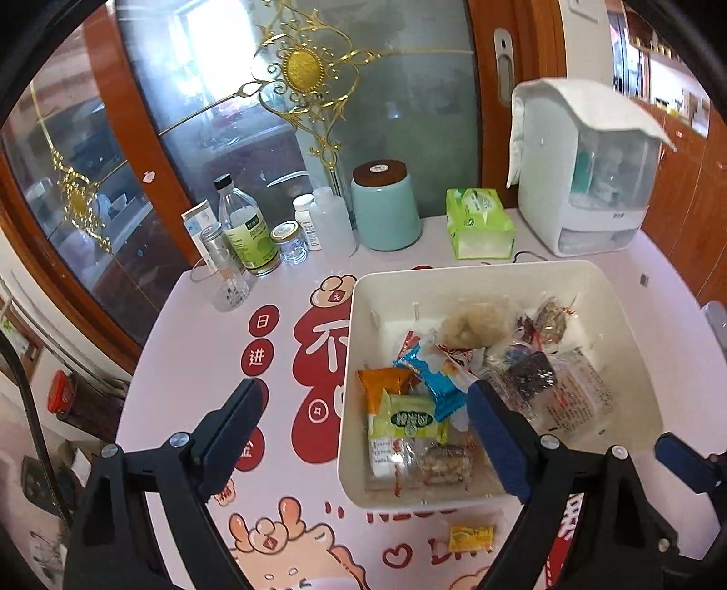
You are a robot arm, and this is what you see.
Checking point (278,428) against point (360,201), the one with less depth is point (278,428).
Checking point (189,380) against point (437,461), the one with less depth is point (437,461).
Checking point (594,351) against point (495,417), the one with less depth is point (495,417).
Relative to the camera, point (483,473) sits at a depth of 22 cm.
